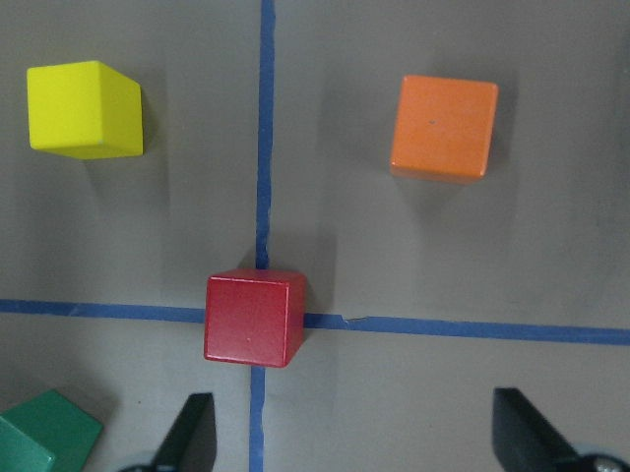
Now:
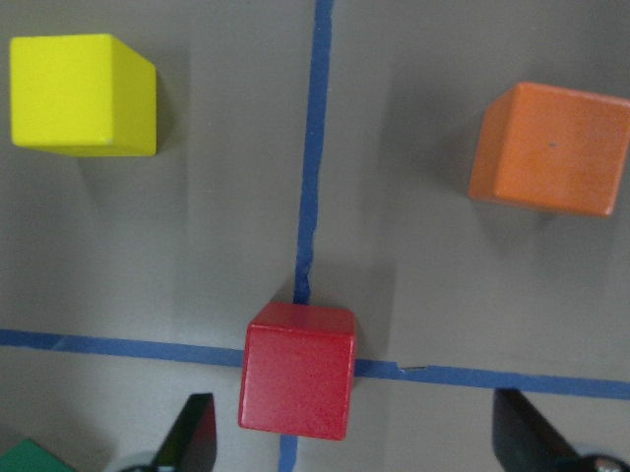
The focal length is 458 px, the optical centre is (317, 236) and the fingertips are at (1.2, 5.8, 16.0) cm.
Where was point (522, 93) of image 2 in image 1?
[406, 84]
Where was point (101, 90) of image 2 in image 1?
[93, 103]
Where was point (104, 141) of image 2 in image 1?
[97, 142]
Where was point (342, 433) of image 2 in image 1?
[284, 361]
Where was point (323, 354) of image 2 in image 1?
[268, 298]
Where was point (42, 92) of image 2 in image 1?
[50, 108]
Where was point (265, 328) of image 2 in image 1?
[222, 280]
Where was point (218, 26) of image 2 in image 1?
[186, 49]
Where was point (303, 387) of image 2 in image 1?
[255, 326]
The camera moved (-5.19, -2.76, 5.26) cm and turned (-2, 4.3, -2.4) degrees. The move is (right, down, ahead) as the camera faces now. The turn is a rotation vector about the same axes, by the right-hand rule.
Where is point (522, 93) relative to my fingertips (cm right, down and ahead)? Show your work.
Same point in image 1: (406, 84)
Lens distortion: small
Without the rotation = (406, 84) rotated by (2, -4.3, 2.4) degrees = (378, 71)
Disparity in x = 378 − 522 = -144 px
Pixels from centre = 378 − 317 = 61 px
Depth = (focal length × move right − pixels from centre × move ahead) ÷ disparity = (458 × (-5.19) − 61 × 5.26) ÷ (-144) = (-2377.02 − 320.86) ÷ (-144) = -2697.88 ÷ (-144) = 18.7 cm
Right of the camera = (x − centre x) × depth ÷ focal length = (522 − 317) × 18.7 ÷ 458 = 8.4 cm
Down from the camera = (y − centre y) × depth ÷ focal length = (93 − 236) × 18.7 ÷ 458 = -5.8 cm
From the fingertips = (right, down, depth) − fingertips = (8.4, -5.8, 18.7) − (1.2, 5.8, 16.0) = (7.2, -11.6, 2.7) cm
Would closing now pinch that exact spot? no
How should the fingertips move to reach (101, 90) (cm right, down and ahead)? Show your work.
Same point in image 1: (93, 103)
Lens distortion: small
Without the rotation = (93, 103) rotated by (2, -4.3, 2.4) degrees = (52, 69)
Disparity in x = 52 − 101 = -49 px
Pixels from centre = 52 − 317 = -265 px
Depth = (focal length × move right − pixels from centre × move ahead) ÷ disparity = (458 × (-5.19) − (-265) × 5.26) ÷ (-49) = (-2377.02 − (-1393.9)) ÷ (-49) = -983.12 ÷ (-49) = 20.1 cm
Right of the camera = (x − centre x) × depth ÷ focal length = (101 − 317) × 20.1 ÷ 458 = -9.5 cm
Down from the camera = (y − centre y) × depth ÷ focal length = (90 − 236) × 20.1 ÷ 458 = -6.4 cm
From the fingertips = (right, down, depth) − fingertips = (-9.5, -6.4, 20.1) − (1.2, 5.8, 16.0) = (-10.7, -12.2, 4.1) cm
Would closing now pinch that exact spot? no
